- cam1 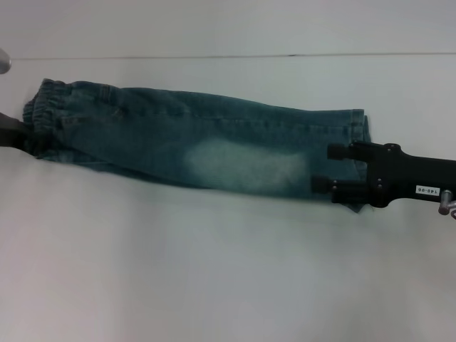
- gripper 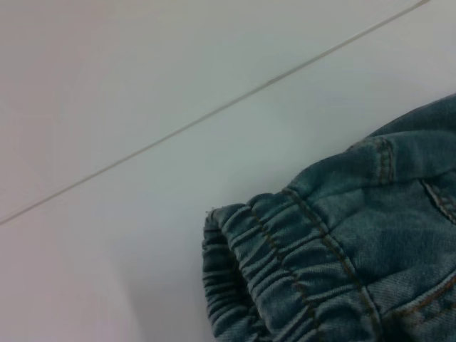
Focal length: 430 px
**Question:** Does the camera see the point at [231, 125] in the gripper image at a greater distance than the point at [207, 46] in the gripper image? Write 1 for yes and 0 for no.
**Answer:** 0

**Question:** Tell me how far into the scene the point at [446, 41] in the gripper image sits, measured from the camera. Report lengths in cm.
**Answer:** 32.8 cm

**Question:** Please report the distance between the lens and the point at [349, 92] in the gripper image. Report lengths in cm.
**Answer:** 31.6 cm

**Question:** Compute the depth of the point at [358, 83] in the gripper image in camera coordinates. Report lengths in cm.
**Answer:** 32.0 cm

